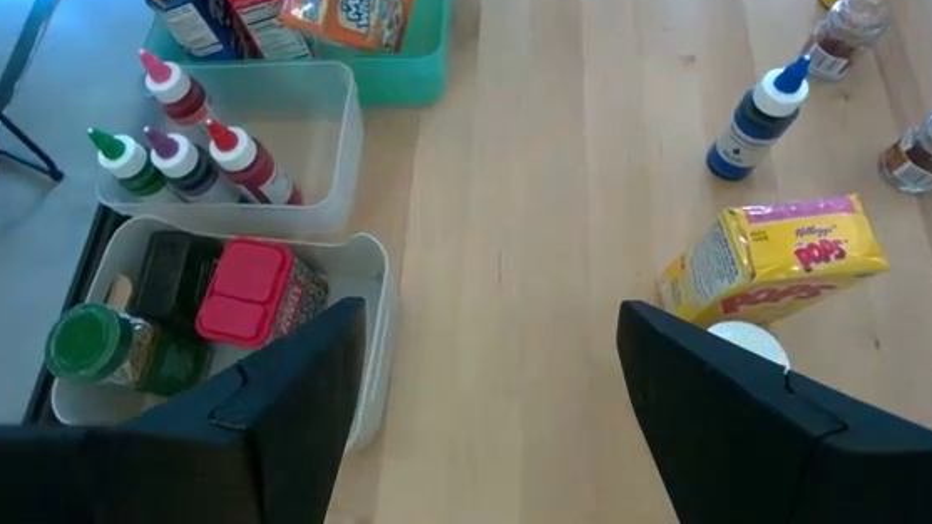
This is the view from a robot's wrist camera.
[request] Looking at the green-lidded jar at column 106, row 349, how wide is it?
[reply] 0.039m
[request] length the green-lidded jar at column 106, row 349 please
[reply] 0.103m
